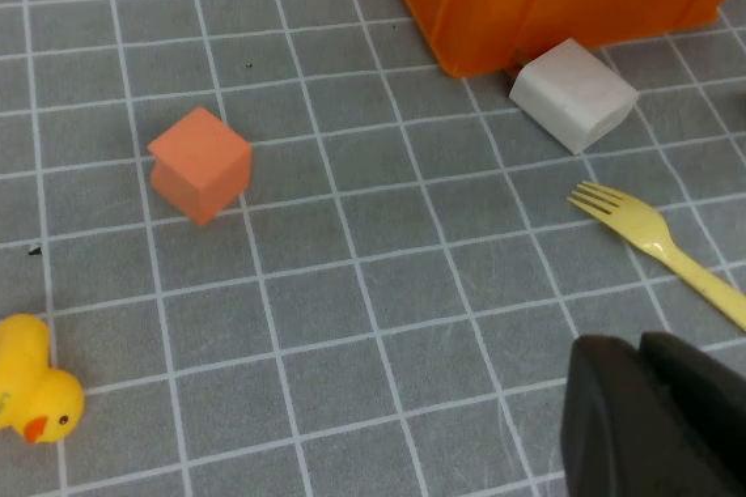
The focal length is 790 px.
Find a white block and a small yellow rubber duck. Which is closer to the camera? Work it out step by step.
White block: pixel (575, 94), depth ≈ 44.6 cm
Small yellow rubber duck: pixel (21, 381), depth ≈ 31.3 cm
Comparison: 31.3 < 44.6
Answer: small yellow rubber duck
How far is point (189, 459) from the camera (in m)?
0.342
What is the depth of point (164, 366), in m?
0.362
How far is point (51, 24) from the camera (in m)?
0.464
